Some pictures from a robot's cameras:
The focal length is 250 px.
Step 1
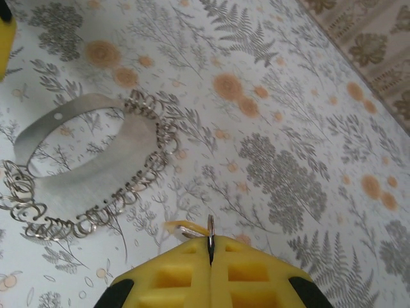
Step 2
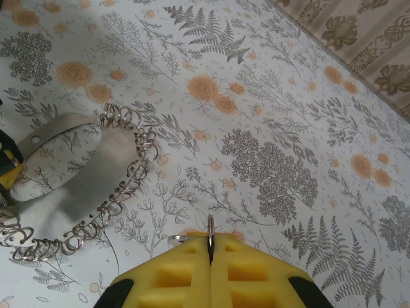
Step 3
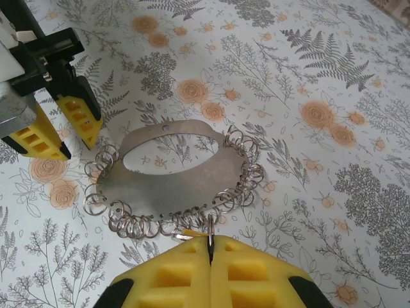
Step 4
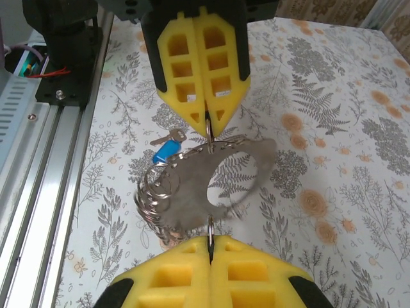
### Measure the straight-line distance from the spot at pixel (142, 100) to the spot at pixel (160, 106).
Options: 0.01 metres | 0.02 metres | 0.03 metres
0.03 metres

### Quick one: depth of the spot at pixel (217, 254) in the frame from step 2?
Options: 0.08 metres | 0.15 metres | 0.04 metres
0.08 metres

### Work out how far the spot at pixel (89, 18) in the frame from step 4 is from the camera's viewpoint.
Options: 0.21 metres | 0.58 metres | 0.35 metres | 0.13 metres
0.35 metres

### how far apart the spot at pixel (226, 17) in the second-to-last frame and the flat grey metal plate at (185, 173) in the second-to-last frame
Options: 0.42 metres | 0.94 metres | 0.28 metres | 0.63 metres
0.28 metres

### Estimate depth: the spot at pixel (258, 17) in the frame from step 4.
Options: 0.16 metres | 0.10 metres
0.16 metres

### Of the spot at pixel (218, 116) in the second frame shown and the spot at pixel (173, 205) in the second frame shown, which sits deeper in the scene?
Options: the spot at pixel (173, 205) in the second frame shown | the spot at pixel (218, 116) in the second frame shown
the spot at pixel (218, 116) in the second frame shown

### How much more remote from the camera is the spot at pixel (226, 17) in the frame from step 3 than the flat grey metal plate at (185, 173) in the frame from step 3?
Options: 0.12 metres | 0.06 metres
0.12 metres

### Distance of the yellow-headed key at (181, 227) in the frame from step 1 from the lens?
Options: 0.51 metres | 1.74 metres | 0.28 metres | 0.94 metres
0.28 metres

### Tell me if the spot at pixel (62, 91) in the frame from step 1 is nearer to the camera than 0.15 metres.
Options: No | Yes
No

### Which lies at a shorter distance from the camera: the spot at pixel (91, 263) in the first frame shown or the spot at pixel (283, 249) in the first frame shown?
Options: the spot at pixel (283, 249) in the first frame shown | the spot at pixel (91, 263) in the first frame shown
the spot at pixel (91, 263) in the first frame shown

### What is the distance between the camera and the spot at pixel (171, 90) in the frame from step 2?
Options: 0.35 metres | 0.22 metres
0.35 metres

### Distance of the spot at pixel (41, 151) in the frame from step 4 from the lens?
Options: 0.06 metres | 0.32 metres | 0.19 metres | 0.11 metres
0.32 metres

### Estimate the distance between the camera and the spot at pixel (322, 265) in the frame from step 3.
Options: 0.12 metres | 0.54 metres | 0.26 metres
0.26 metres

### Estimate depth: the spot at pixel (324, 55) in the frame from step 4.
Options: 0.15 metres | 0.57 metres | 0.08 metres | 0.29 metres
0.57 metres

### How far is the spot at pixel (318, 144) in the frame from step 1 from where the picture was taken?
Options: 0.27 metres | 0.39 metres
0.39 metres

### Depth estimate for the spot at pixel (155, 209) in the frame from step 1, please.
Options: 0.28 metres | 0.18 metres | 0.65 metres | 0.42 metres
0.28 metres

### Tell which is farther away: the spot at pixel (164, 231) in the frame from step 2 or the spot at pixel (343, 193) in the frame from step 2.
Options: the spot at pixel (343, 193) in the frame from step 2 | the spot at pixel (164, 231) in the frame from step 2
the spot at pixel (343, 193) in the frame from step 2

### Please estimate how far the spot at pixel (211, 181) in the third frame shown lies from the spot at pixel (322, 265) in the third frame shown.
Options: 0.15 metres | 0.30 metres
0.15 metres

